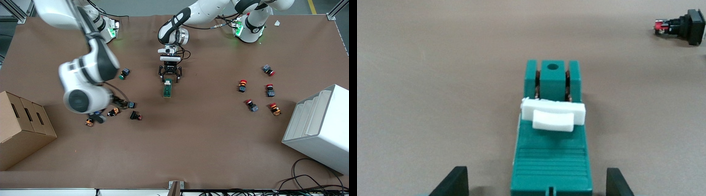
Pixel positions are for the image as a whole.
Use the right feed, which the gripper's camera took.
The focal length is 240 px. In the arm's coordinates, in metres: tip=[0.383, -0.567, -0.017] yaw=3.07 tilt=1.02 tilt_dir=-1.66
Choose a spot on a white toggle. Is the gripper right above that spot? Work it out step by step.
White toggle: pixel (554, 115)
Going straight down, the gripper lands at: (537, 181)
Gap right in the image: about 0.011 m
Gap up in the image: about 0.010 m
Image right, in the arm's axes = (cos(yaw), sin(yaw)) = (cos(3.07), sin(3.07)) = (-0.997, 0.072)
Image up, in the arm's axes = (-sin(yaw), cos(yaw)) = (-0.072, -0.997)
Move = gap right * image right + gap up * image up = 0.011 * (-0.997, 0.072) + 0.010 * (-0.072, -0.997) = (-0.012, -0.009) m
Goal = tip + move = (0.383, -0.567) + (-0.012, -0.009) = (0.371, -0.576) m
Length of the move = sqrt((-0.012)^2 + (-0.009)^2) = 0.015 m
Lined up (within 0.02 m)? 0.015 < 0.02, so yes
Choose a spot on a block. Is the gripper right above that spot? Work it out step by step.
Block: pixel (551, 153)
Going straight down, the gripper lands at: (537, 181)
Gap right in the image: about 0.009 m
Gap up in the image: about -0.004 m
Image right, in the arm's axes = (cos(yaw), sin(yaw)) = (cos(3.07), sin(3.07)) = (-0.997, 0.072)
Image up, in the arm's axes = (-sin(yaw), cos(yaw)) = (-0.072, -0.997)
Move = gap right * image right + gap up * image up = 0.009 * (-0.997, 0.072) + (-0.004) * (-0.072, -0.997) = (-0.009, 0.005) m
Goal = tip + move = (0.383, -0.567) + (-0.009, 0.005) = (0.374, -0.562) m
Length of the move = sqrt((-0.009)^2 + 0.005^2) = 0.010 m
Lined up (within 0.02 m)? 0.010 < 0.02, so yes
